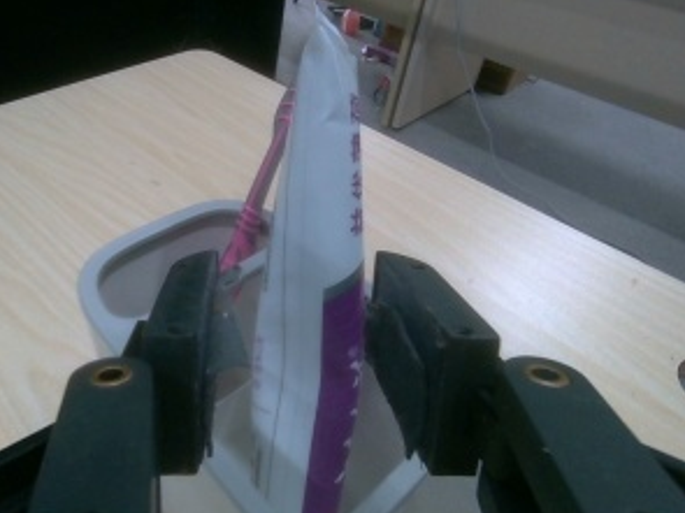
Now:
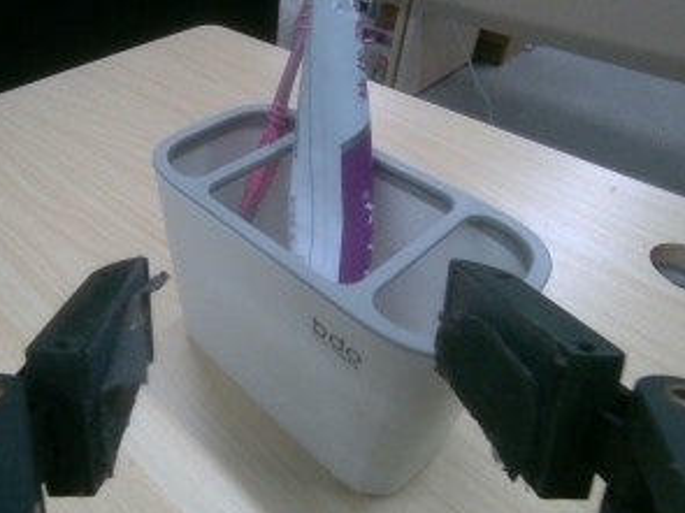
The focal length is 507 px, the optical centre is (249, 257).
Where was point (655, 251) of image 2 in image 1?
out of view
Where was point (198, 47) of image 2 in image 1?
[186, 76]
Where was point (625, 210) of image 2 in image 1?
[648, 310]
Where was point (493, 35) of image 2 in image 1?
[497, 66]
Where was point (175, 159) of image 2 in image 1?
[110, 274]
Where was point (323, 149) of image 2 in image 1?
[301, 292]
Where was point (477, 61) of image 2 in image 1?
[480, 89]
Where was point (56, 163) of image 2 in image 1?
[8, 210]
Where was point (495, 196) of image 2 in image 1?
[503, 283]
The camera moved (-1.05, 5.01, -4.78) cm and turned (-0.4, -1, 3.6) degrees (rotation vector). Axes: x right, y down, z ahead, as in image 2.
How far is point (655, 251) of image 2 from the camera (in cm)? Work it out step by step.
Same point in image 1: out of view, so can't triangulate
Depth: about 34.1 cm
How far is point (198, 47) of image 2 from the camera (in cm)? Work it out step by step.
Same point in image 1: (186, 76)
Lens distortion: small
Corrected for the turn = (186, 76) rotated by (0.4, 1, -3.6) degrees = (183, 76)
Disparity in y = 76 - 47 = 29 px
Pixels from centre = 76 - 257 = -181 px
Depth = (focal length * move down - pixels from centre * move ahead) / disparity = (507 * 5.01 - (-181) * (-4.78)) / 29 = (2540.07 - 865.18) / 29 = 1674.89 / 29 = 57.8 cm
